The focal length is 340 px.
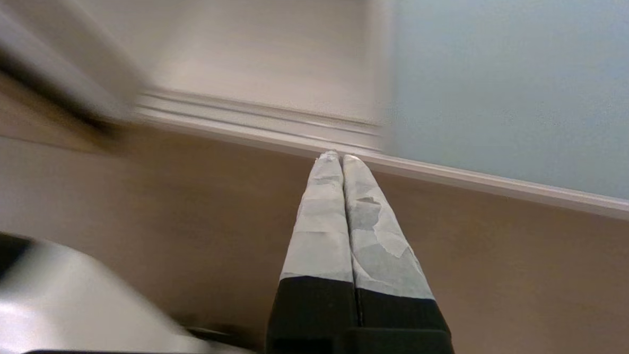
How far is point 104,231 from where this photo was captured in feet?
3.407

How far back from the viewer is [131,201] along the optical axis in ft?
3.489

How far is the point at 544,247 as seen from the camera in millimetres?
877

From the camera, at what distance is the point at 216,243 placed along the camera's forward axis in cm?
98.4

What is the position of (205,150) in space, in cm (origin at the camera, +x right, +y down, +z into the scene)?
(-35.3, -8.5, 109.1)

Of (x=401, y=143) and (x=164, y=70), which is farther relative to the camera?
(x=164, y=70)

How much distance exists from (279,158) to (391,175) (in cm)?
35.2

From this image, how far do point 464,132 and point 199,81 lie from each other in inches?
33.46

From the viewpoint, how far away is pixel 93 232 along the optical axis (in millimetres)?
1041

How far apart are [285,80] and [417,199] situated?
538 millimetres

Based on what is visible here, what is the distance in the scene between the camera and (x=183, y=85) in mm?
1113

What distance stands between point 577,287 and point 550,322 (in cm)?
11.3

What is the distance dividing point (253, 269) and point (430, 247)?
19.23 inches

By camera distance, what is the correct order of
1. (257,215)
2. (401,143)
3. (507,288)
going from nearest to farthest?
(401,143) < (507,288) < (257,215)

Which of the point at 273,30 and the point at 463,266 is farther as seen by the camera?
the point at 273,30

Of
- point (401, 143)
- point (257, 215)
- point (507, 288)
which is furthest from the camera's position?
point (257, 215)

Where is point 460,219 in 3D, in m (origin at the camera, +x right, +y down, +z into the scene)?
(0.397, 0.116, 0.930)

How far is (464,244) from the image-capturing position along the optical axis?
2.969ft

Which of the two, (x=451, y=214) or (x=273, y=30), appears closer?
(x=451, y=214)

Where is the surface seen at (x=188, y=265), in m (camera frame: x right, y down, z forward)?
(-0.367, 0.255, 0.970)

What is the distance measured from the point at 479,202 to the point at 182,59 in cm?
104.5

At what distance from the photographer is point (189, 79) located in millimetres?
1119

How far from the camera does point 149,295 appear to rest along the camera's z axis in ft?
3.110
